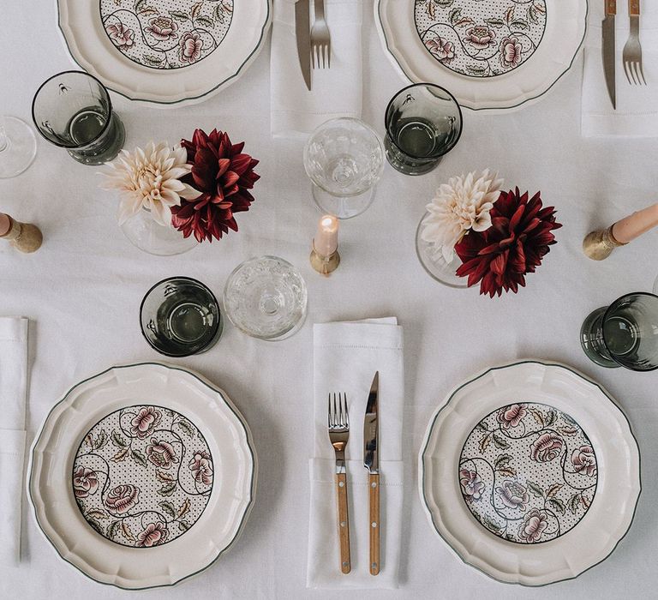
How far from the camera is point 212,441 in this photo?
898 mm

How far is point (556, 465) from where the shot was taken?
3.02ft

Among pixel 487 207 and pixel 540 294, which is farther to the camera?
pixel 540 294

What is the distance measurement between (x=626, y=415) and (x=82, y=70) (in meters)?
1.03

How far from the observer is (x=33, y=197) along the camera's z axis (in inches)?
37.5

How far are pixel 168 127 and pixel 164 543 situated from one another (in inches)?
25.9

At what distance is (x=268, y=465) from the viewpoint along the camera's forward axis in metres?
0.93

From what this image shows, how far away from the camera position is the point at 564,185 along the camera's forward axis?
977mm

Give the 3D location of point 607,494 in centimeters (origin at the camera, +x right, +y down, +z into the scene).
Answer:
(43, 30, 91)

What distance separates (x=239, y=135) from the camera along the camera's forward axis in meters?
0.97

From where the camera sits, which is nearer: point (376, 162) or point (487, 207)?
point (487, 207)

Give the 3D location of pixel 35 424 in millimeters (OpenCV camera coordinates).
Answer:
(-459, 195, 917)

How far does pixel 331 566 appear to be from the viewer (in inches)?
35.9

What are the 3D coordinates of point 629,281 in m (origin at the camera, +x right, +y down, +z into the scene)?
(0.49, -0.03, 0.96)

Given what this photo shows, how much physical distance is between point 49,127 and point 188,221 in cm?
33

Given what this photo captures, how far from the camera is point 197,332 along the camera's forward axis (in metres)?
0.93

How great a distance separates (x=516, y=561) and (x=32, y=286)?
0.87m

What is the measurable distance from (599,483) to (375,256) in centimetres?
50

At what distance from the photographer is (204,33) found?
3.15 ft

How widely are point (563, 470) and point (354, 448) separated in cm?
33
